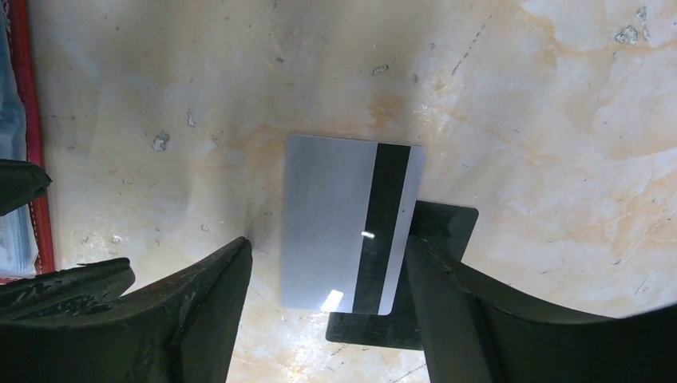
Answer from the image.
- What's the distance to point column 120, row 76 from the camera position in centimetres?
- 12.0 cm.
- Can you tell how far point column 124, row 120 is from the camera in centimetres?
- 12.7 cm.
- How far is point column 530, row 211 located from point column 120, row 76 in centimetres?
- 16.8 cm.
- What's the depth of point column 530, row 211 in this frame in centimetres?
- 14.7 cm.
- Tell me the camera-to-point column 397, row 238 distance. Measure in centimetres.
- 15.1 cm.
